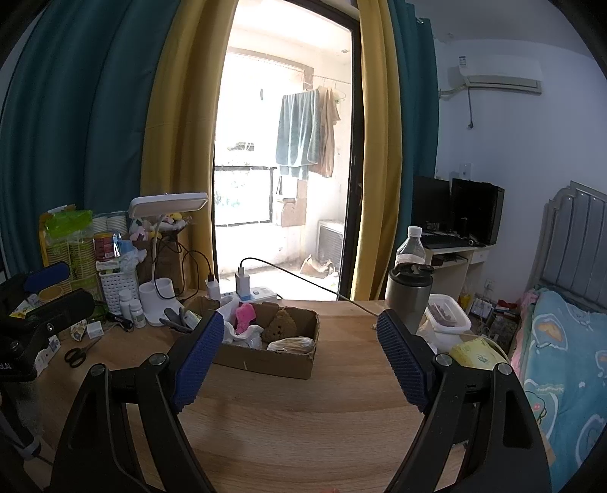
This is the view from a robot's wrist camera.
**Is pixel [291, 116] out past 70 centimeters from the camera? Answer yes or no.**
Yes

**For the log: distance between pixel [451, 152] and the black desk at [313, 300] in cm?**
Not visible

**Give a pixel on the shallow cardboard box, and its distance along the optical axis in cm.**
[273, 362], 34 centimeters

**What's the depth to pixel [487, 319] in cm?**
148

